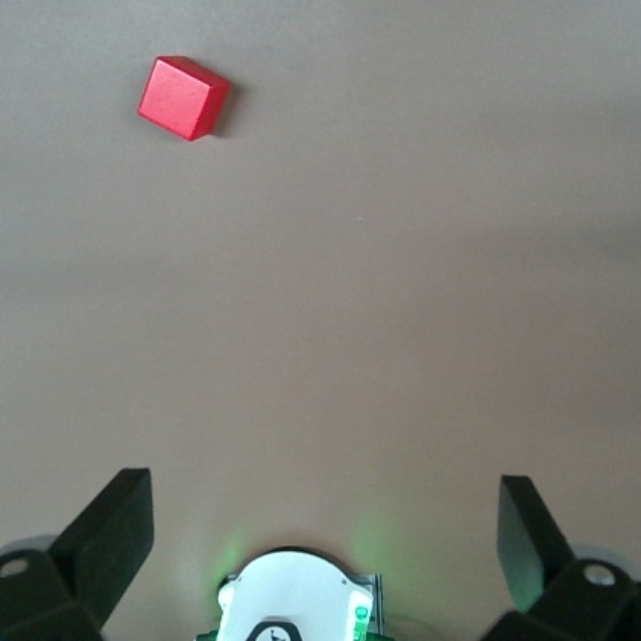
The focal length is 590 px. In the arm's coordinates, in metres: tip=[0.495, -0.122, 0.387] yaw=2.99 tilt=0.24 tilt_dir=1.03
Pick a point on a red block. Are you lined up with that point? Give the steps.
Red block: pixel (184, 94)
Where the gripper would land: (391, 223)
Error right in the image ≈ -0.159 m
Error up in the image ≈ 0.115 m
Image right, in the arm's axes = (cos(yaw), sin(yaw)) = (cos(2.99), sin(2.99)) = (-0.989, 0.151)
Image up, in the arm's axes = (-sin(yaw), cos(yaw)) = (-0.151, -0.989)
Move = error right × image right + error up × image up = -0.159 × (-0.989, 0.151) + 0.115 × (-0.151, -0.989) = (0.140, -0.138) m
Goal = tip + move = (0.495, -0.122) + (0.140, -0.138) = (0.635, -0.260) m
Distance to move = √(0.140² + (-0.138)²) = 0.197 m
Lined up (within 0.02 m)? 0.197 ≥ 0.02, so no
